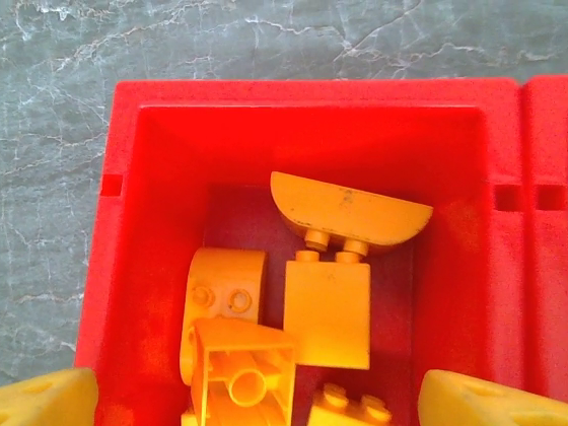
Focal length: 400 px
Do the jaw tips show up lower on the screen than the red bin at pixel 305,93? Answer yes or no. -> yes
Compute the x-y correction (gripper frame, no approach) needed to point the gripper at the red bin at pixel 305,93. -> right: 13 mm, then up: 60 mm
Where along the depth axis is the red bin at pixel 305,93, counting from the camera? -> 116 mm
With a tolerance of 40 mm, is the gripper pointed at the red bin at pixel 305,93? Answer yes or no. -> no
